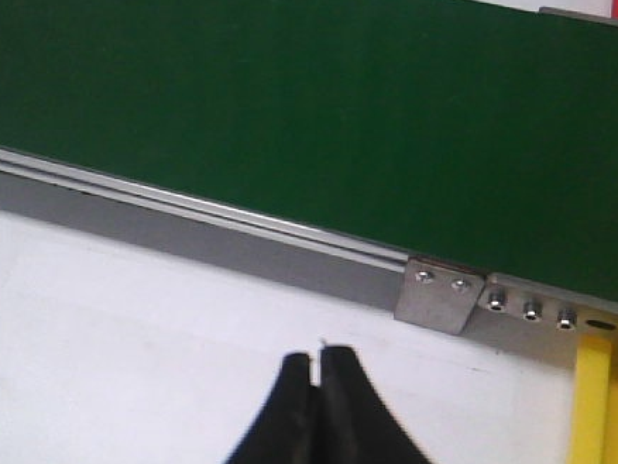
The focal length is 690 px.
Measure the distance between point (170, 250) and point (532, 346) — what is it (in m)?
0.19

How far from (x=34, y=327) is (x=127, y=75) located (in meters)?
0.14

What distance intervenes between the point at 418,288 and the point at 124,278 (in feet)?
0.51

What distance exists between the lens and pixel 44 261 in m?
0.37

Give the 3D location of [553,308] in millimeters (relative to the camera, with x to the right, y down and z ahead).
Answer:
(100, 31, 286)

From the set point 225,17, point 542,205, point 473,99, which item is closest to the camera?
point 542,205

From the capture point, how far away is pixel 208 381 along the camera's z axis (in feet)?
1.11

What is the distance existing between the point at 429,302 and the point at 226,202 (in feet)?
0.34

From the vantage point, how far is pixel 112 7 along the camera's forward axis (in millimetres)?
356

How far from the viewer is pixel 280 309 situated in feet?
1.17

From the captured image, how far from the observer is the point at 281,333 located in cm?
35.0

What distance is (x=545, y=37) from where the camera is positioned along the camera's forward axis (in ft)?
1.13

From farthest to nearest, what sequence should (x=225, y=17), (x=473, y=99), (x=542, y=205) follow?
1. (x=225, y=17)
2. (x=473, y=99)
3. (x=542, y=205)

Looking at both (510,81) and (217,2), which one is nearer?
(510,81)

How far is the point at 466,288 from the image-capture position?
0.964 ft

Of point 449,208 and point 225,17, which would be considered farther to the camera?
point 225,17

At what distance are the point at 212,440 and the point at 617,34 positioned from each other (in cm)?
27.8

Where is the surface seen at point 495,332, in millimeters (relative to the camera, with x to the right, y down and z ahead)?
(93, 50, 348)

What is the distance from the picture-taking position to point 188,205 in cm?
30.8

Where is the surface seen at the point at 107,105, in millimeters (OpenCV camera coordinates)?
(-95, -60, 328)

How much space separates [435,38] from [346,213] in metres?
0.11

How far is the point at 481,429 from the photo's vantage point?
0.33 meters

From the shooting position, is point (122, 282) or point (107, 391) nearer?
point (107, 391)
